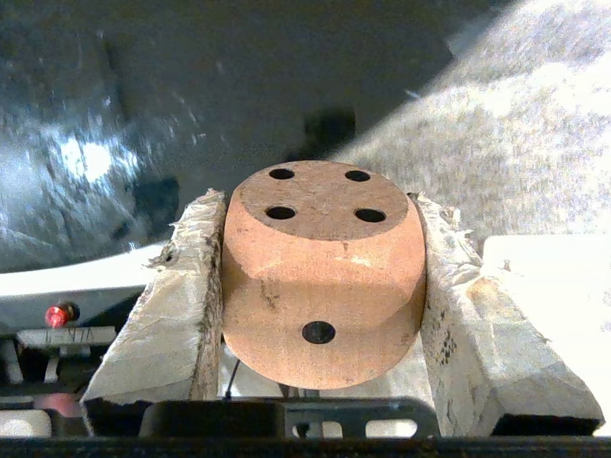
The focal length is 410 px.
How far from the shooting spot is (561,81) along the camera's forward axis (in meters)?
0.586

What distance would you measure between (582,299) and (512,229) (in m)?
0.150

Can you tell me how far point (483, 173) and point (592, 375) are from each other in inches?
14.14

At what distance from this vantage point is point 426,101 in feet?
2.023

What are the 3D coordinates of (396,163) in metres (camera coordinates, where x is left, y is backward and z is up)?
(-0.138, -0.640, 0.100)

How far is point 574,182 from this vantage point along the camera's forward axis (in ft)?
1.992

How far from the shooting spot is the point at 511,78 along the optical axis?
0.594 m

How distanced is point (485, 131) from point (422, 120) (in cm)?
9.1

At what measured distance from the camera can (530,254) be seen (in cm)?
63.5

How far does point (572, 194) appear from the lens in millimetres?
611

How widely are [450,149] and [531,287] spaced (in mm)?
245

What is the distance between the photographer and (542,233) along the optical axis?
0.627 m

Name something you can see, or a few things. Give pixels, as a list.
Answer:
- die (322,268)

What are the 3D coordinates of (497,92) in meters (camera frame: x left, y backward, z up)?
(-0.273, -0.599, 0.195)

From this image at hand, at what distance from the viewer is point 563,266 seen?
0.632 metres
